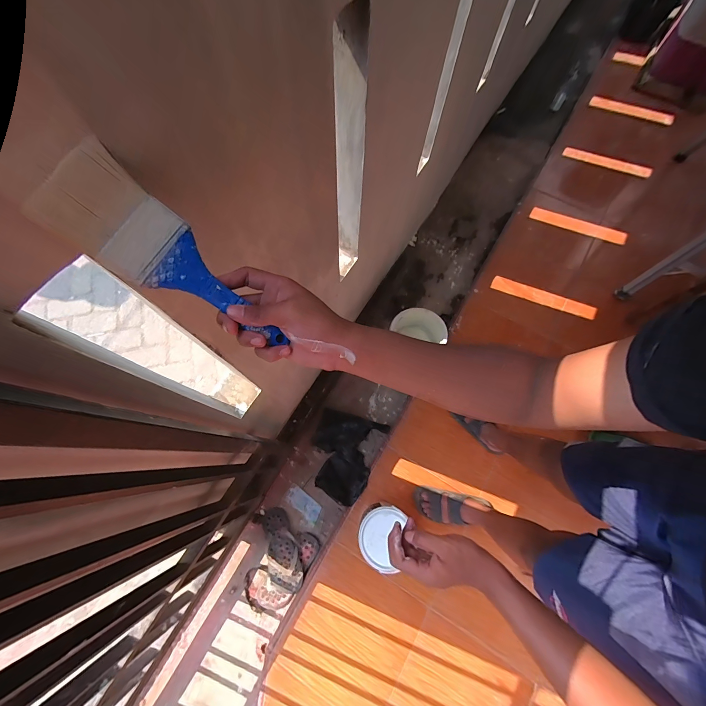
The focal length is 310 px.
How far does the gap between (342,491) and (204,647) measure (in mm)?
707

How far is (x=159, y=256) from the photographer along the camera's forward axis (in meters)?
0.280

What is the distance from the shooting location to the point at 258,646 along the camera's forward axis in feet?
3.644

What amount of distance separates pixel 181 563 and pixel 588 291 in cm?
203.9

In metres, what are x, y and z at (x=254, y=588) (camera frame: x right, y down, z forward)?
(-0.356, 0.853, 1.138)

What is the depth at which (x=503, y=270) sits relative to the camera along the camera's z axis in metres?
1.621

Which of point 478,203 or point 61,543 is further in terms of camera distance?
point 478,203

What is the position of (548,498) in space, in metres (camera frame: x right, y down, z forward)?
(0.742, 0.552, 1.193)

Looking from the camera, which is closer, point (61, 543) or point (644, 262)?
point (61, 543)

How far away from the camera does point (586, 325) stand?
4.890 feet

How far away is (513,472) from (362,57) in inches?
53.51

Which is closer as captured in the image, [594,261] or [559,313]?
[559,313]

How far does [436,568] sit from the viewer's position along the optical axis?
1.385 feet

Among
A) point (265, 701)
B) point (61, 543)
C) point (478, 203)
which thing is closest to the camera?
point (61, 543)

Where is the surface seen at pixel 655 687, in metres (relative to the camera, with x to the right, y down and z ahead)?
(0.389, 0.430, 0.404)

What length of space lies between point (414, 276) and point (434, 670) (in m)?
1.481

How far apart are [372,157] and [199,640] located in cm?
213.1

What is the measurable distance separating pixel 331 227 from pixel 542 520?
1264mm

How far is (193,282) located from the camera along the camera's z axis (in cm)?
29.5

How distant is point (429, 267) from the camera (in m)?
1.536

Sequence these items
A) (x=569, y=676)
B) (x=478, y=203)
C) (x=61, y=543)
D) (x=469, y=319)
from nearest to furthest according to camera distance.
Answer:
(x=569, y=676)
(x=61, y=543)
(x=469, y=319)
(x=478, y=203)

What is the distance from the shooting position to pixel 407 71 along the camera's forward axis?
3.614ft

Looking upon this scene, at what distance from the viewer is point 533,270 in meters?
1.672
